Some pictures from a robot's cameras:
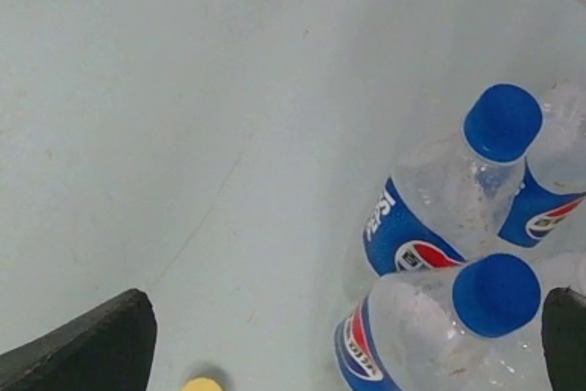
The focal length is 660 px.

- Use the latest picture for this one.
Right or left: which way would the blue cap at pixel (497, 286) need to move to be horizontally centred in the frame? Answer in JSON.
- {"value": "left"}
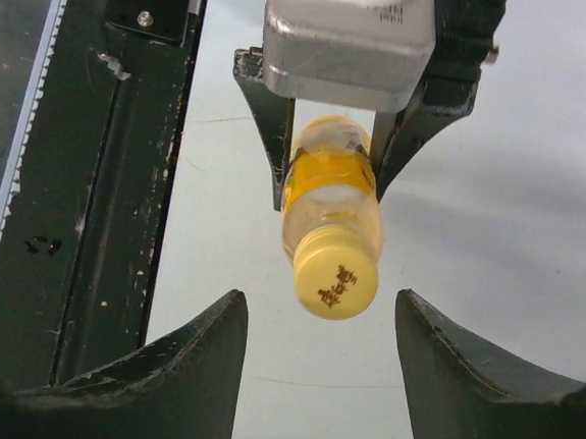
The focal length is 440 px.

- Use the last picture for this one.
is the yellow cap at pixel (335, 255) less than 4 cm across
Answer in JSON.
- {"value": true}
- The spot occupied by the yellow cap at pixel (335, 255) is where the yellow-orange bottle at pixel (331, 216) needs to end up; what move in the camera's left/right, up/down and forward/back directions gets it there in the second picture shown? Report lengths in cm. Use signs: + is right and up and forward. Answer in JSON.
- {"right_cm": 0.1, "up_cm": -1.4, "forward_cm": -2.2}
